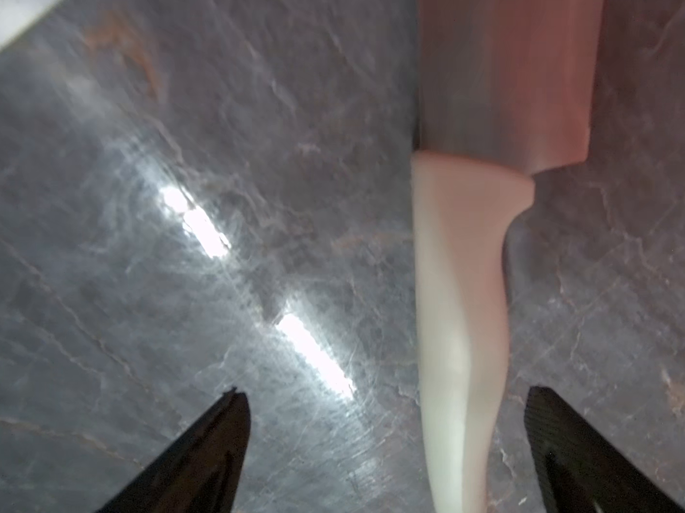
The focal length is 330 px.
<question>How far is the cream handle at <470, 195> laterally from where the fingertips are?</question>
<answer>right: 2.1 cm</answer>
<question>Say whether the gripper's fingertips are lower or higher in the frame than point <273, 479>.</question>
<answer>higher</answer>
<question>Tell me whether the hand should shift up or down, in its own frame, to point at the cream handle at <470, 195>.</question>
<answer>up</answer>
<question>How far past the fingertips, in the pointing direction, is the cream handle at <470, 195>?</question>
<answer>1.5 cm</answer>
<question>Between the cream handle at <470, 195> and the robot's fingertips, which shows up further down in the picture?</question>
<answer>the robot's fingertips</answer>
